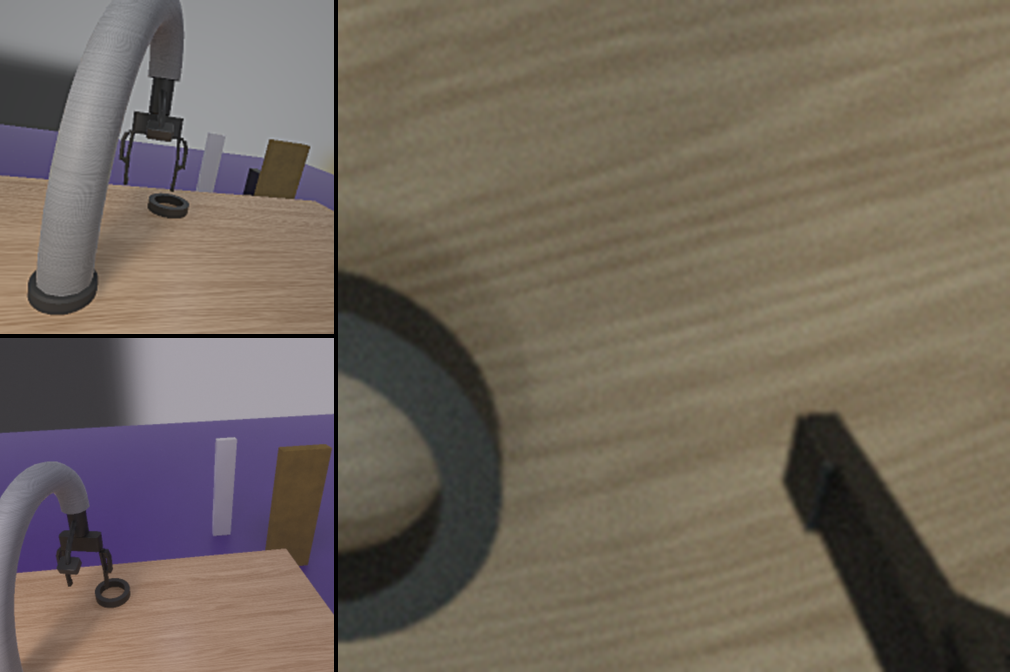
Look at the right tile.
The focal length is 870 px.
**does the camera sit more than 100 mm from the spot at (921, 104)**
yes

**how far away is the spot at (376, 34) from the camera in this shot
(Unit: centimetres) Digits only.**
17.9

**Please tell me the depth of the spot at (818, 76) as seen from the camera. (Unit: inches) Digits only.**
8.0

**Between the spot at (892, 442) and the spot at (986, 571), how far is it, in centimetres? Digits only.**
7.7

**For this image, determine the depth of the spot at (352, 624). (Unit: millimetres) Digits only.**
218

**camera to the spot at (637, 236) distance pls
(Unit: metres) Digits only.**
0.212

